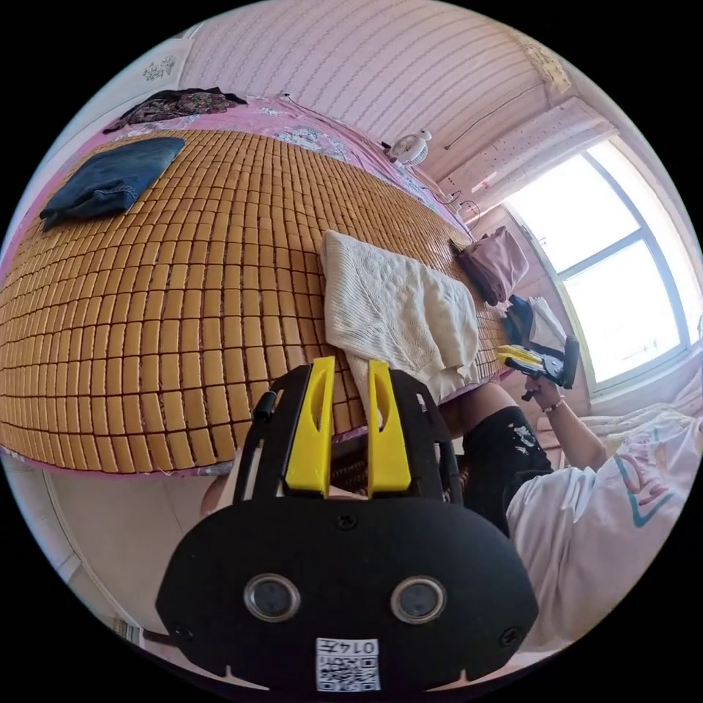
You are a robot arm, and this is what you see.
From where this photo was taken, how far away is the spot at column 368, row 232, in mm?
468 mm.

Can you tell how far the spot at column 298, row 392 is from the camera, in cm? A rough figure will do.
9 cm.

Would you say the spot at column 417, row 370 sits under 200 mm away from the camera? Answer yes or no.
No.

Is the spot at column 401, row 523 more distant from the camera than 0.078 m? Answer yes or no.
No.

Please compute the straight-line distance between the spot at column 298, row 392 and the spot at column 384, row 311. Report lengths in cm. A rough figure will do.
29 cm.

